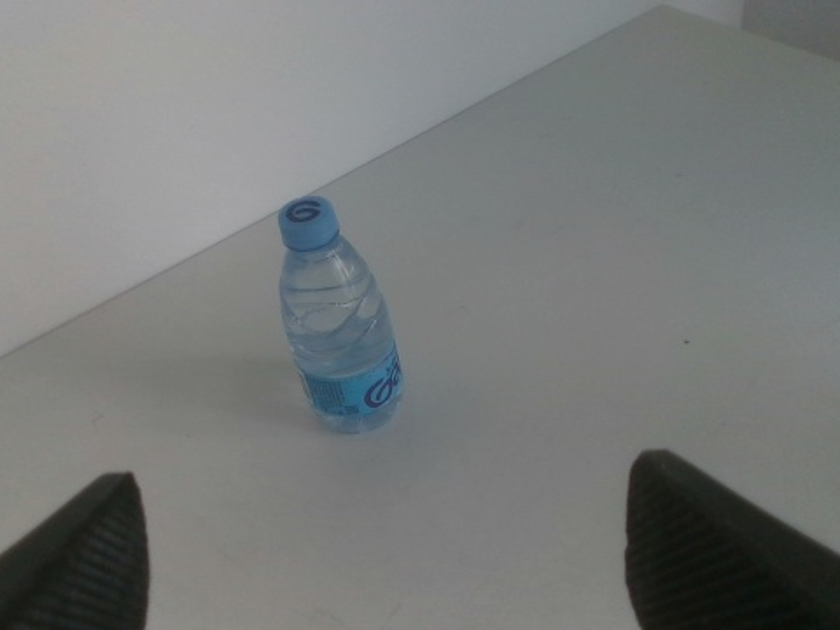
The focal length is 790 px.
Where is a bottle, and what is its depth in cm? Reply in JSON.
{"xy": [331, 300], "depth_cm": 44.6}
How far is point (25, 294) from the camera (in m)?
0.63
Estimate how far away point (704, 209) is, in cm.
60.9
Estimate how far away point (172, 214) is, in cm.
65.9
